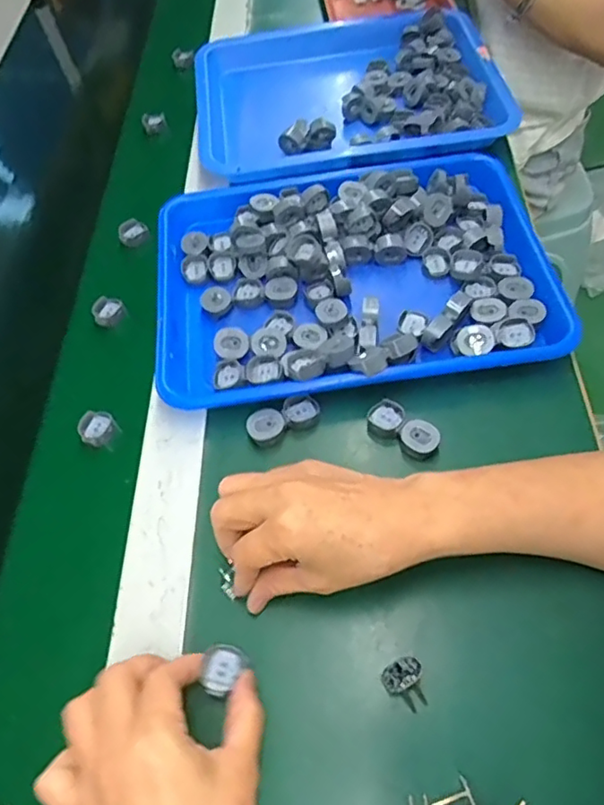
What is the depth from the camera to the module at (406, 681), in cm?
35.4
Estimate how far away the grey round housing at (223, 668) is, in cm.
35.8
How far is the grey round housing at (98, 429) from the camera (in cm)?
48.3
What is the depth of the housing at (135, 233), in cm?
59.9
